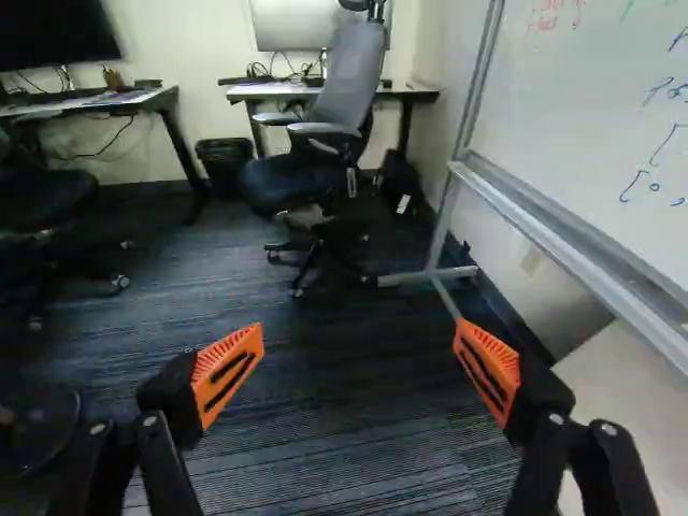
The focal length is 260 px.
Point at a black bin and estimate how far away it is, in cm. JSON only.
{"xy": [224, 161], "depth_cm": 183.7}
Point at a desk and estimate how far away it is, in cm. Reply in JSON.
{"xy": [403, 94], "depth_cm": 151.2}
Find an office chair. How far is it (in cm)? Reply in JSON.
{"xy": [306, 161], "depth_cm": 118.8}
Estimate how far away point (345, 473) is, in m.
0.767
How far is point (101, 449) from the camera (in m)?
0.090
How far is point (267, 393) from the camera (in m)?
0.938
